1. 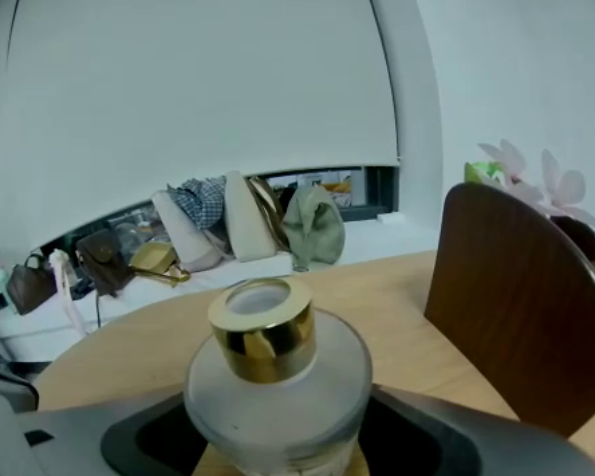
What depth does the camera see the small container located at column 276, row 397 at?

~0.047 metres

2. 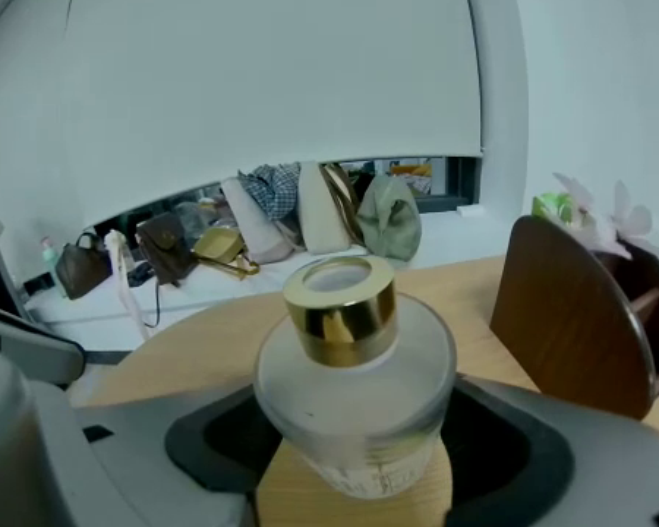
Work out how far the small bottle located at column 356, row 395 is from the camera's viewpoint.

~0.055 metres

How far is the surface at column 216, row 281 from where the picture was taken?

~0.635 metres

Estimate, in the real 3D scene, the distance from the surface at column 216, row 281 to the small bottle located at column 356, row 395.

~0.673 metres

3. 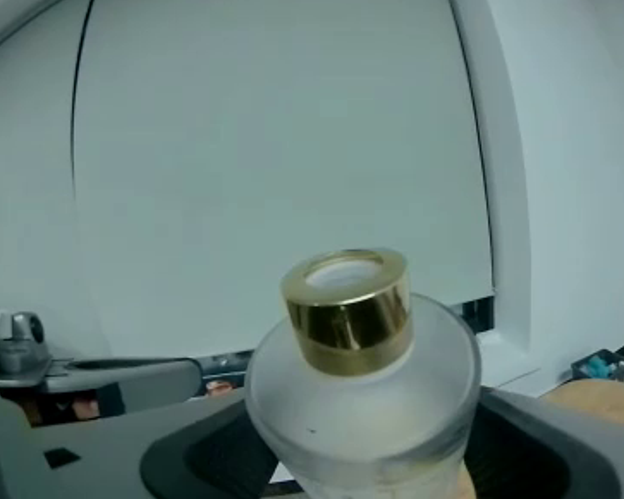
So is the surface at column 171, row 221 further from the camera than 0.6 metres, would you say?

yes

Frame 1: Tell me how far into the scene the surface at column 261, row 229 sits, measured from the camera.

~0.560 metres

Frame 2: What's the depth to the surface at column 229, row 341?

~0.248 metres

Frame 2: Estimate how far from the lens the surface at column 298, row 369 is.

~0.064 metres

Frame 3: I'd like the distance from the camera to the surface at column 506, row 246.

~0.889 metres

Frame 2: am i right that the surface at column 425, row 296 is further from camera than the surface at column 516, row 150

no

